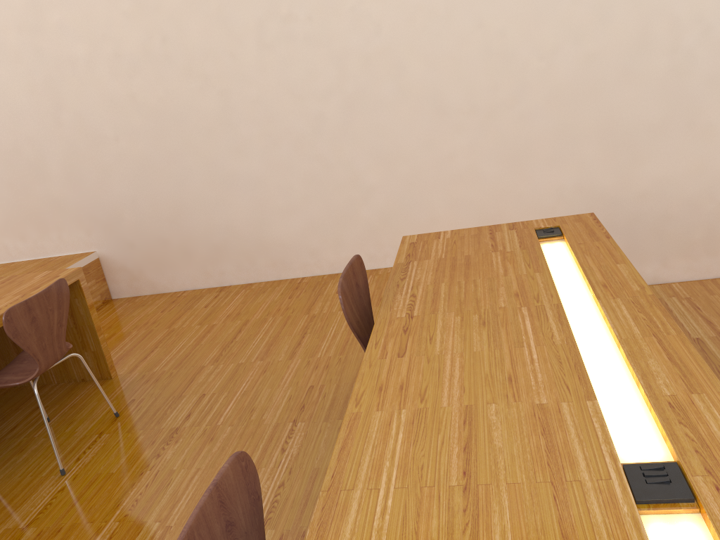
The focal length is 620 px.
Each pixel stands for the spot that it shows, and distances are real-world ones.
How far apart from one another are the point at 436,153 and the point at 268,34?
4.09ft

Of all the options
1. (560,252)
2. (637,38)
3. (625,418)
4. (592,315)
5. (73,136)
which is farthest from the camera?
(73,136)

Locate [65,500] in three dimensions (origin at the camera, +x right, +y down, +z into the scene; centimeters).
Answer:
(-108, 84, 228)

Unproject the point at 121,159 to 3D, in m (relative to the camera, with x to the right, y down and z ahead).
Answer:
(-1.60, -0.74, 4.20)

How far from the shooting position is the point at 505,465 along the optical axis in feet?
3.61

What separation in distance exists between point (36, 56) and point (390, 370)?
3.72 m

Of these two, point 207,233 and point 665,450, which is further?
point 207,233

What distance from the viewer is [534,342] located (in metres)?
1.51

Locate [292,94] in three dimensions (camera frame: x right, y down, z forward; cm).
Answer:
(-42, -109, 387)

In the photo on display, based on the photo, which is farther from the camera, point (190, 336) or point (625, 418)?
point (190, 336)

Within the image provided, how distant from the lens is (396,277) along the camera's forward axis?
2.13m

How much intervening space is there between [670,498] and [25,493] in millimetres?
2302

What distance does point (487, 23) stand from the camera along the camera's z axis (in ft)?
11.7

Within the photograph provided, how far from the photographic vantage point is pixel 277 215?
4163 millimetres

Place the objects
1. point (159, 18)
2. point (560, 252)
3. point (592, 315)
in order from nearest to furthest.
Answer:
point (592, 315)
point (560, 252)
point (159, 18)

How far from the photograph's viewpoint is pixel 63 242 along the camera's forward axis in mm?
4492

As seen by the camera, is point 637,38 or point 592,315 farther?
point 637,38

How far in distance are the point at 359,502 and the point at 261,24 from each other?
333 centimetres

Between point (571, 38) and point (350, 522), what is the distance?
10.7 ft

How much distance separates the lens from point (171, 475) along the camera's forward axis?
7.59 ft

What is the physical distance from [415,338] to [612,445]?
25.2 inches

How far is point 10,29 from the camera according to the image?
402cm

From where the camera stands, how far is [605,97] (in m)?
3.60
